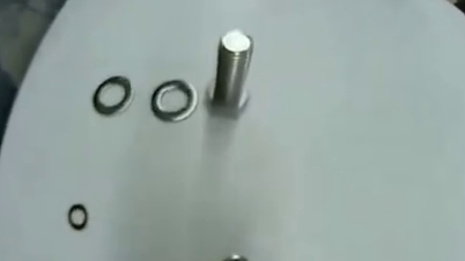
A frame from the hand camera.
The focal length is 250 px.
1. Would you mind estimating how wide the thick hex-head bolt is? Give it in inches. Just the number.
0.7
2. depth from camera for the thick hex-head bolt
Give it in inches. Just the number.
4.9
